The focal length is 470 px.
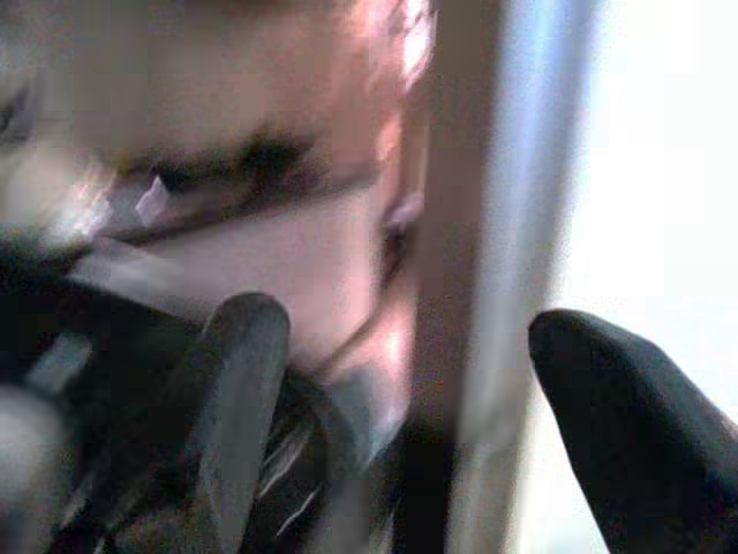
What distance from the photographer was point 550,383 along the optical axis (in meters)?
0.093

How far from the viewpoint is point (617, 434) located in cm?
7.0

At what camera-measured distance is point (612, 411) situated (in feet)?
0.235

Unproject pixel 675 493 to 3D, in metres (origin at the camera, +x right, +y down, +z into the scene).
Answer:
(0.038, 0.027, 0.059)

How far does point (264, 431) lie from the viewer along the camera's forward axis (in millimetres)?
85

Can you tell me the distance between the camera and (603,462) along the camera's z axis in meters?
0.073

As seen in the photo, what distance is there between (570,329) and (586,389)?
0.037 feet

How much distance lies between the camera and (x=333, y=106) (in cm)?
80.2

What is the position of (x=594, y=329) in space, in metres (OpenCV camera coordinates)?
(0.039, 0.009, 0.083)

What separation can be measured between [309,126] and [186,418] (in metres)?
0.811

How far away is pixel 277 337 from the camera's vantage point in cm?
9.4

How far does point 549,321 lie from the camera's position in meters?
0.094

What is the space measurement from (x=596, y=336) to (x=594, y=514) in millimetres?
29

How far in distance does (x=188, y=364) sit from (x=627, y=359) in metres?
0.068

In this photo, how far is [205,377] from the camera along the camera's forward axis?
67mm

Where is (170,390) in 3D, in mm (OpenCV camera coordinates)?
(-28, 16, 66)

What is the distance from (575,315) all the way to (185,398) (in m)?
0.070
